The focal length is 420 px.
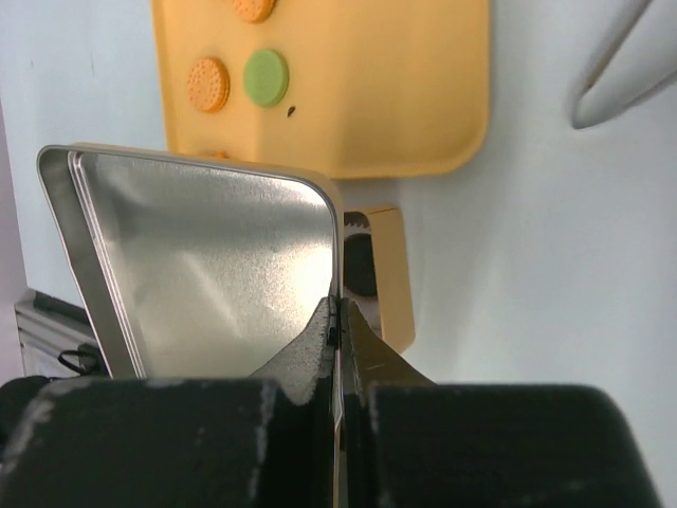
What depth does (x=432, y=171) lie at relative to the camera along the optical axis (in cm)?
27.7

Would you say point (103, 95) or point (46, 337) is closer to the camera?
point (103, 95)

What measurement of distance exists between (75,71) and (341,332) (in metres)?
0.551

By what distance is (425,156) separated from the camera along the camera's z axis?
286 millimetres

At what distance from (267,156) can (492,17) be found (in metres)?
0.200

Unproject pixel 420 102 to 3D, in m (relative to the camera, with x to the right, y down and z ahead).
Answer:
(0.053, -0.106, 0.283)

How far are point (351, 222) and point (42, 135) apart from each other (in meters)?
0.508

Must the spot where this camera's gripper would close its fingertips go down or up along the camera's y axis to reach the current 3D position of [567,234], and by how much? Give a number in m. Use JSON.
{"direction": "up", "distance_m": 0.031}

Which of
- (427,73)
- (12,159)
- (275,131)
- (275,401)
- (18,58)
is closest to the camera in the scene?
(275,401)

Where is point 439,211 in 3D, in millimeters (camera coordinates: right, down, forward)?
(68, -32, 292)

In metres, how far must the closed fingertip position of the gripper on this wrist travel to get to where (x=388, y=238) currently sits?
0.143

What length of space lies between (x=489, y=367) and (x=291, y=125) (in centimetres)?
24.3

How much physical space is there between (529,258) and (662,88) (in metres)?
0.114

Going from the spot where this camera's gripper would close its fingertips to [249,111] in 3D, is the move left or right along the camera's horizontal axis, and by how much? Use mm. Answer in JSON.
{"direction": "left", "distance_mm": 81}

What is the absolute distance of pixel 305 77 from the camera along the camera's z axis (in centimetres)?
32.6

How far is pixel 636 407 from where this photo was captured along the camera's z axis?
0.821ft

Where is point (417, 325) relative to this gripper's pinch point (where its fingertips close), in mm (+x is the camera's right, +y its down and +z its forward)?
(58, 36, 168)

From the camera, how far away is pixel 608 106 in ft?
0.754

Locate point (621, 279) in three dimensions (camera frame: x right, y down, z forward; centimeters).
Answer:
(16.4, 1.4, 24.2)

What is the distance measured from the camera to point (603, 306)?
0.818 feet

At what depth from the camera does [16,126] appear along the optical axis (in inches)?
23.08

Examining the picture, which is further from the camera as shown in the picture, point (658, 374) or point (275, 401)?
point (658, 374)

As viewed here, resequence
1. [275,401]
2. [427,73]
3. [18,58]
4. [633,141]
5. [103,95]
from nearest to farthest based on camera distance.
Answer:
[275,401]
[633,141]
[427,73]
[103,95]
[18,58]

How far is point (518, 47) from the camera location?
9.75 inches

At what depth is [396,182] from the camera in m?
0.305

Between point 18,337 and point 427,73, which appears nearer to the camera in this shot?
point 427,73

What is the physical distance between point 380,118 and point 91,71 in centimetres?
37.9
